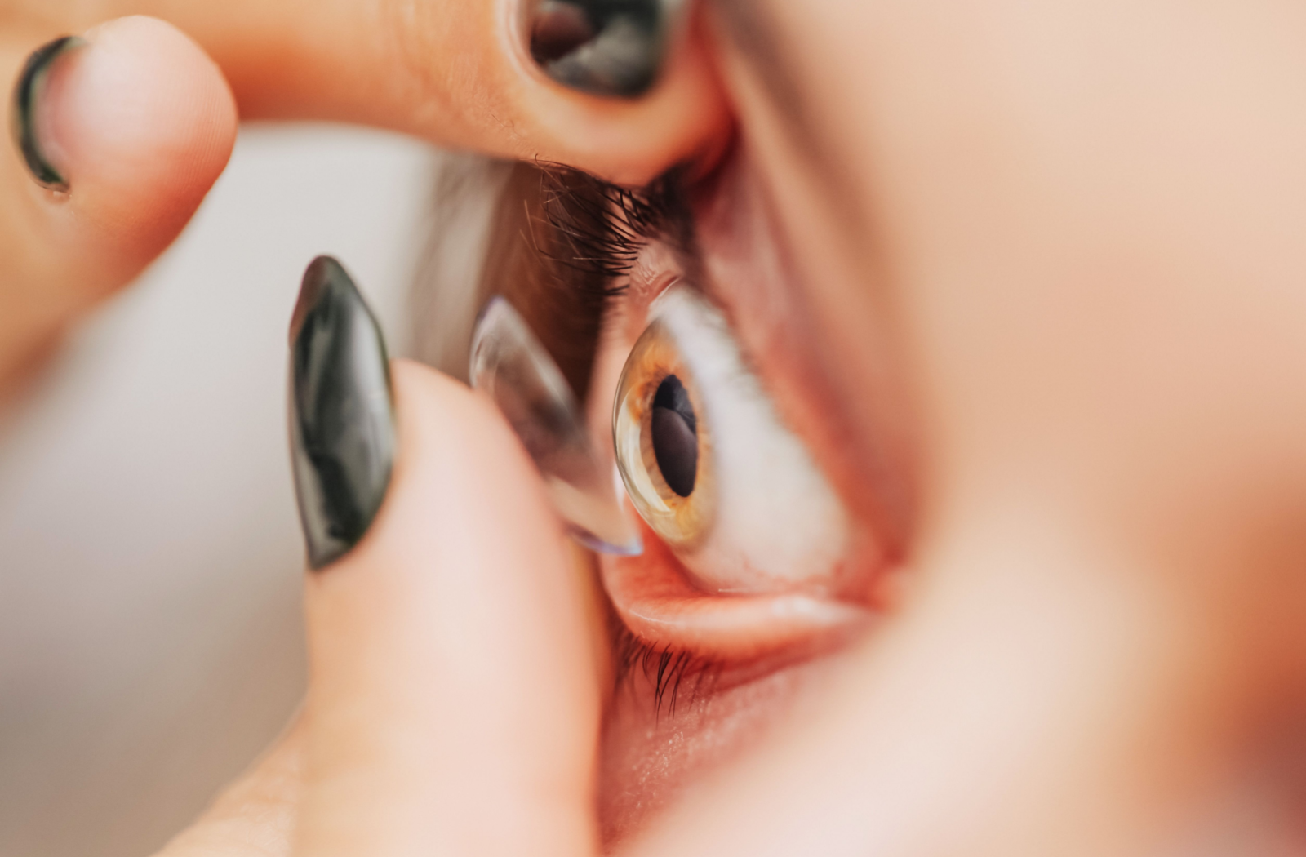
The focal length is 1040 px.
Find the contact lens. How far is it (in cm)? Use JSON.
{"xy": [550, 428], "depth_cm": 5.0}
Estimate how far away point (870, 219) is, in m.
0.03
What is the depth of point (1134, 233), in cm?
3.0
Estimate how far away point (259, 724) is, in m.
0.06
